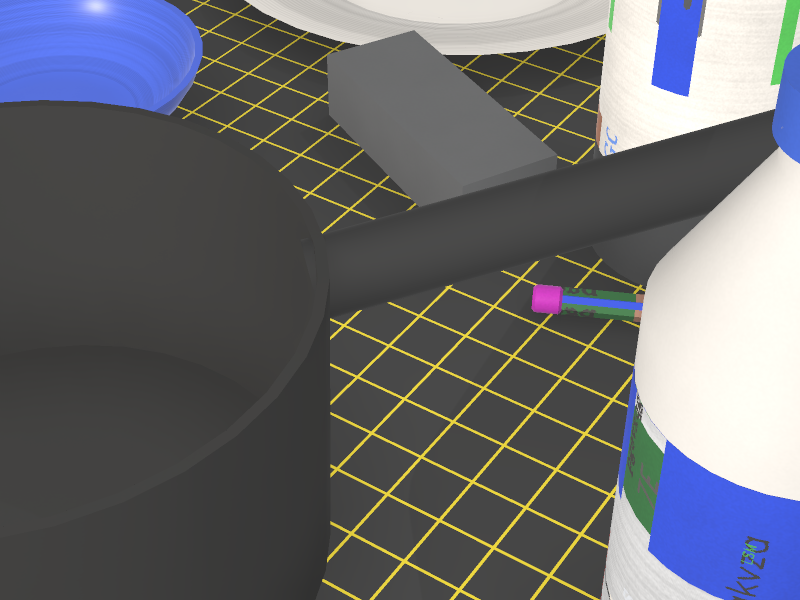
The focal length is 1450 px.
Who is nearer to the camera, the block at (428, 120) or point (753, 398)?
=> Point (753, 398).
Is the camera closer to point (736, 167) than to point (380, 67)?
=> Yes.
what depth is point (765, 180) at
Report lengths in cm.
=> It's about 27.3 centimeters away.
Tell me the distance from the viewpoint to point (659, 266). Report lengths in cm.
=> Its depth is about 30.3 centimeters.
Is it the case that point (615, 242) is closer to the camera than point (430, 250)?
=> No.
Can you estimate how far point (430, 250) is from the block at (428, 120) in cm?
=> 17.8 centimeters or so.
